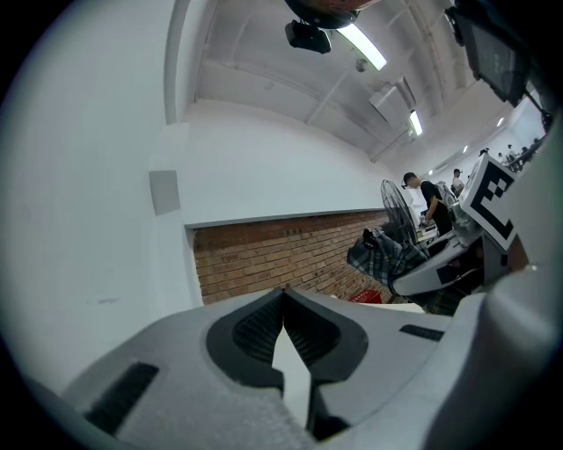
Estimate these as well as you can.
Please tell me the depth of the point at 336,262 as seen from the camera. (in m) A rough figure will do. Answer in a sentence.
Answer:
Looking through the camera, the point at 336,262 is about 1.25 metres away.
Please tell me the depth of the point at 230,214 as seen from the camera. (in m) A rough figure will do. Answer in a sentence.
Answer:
Looking through the camera, the point at 230,214 is about 0.82 metres away.
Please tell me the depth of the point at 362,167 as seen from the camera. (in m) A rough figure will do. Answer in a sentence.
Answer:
Looking through the camera, the point at 362,167 is about 2.36 metres away.
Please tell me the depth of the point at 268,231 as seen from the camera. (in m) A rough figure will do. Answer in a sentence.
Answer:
Looking through the camera, the point at 268,231 is about 1.07 metres away.
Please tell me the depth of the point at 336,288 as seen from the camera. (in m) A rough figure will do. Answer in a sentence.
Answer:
Looking through the camera, the point at 336,288 is about 1.13 metres away.
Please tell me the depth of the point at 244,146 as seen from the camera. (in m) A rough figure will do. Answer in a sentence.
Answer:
Looking through the camera, the point at 244,146 is about 1.11 metres away.
